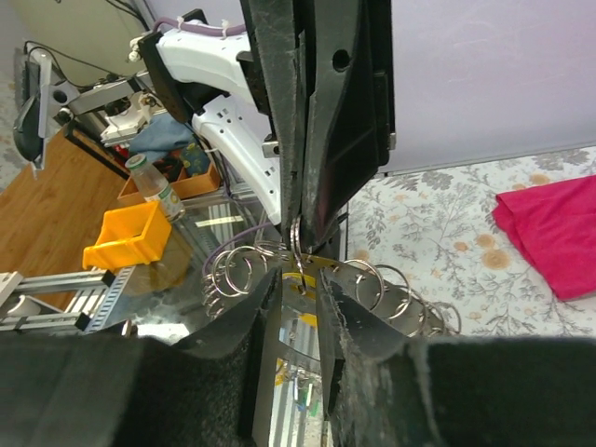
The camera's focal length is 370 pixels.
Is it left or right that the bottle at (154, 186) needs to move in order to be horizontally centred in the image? Right
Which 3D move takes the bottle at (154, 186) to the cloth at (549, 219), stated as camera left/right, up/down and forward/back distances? Right 70.9 centimeters, down 7.8 centimeters, back 24.6 centimeters
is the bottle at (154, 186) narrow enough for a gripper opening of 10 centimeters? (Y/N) Y
